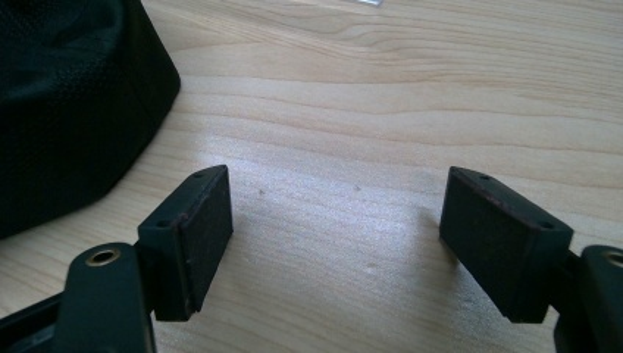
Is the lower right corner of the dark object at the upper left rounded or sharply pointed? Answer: It is rounded.
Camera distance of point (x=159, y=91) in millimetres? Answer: 127 mm.
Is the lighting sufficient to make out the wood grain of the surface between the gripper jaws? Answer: Yes, the lighting is sufficient for the wood grain to be visible there.
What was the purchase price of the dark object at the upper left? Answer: The photo cannot show its price.
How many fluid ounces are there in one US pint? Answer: There are 16 US fluid ounces in one US pint.
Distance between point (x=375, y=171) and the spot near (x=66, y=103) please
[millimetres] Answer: 103 mm.
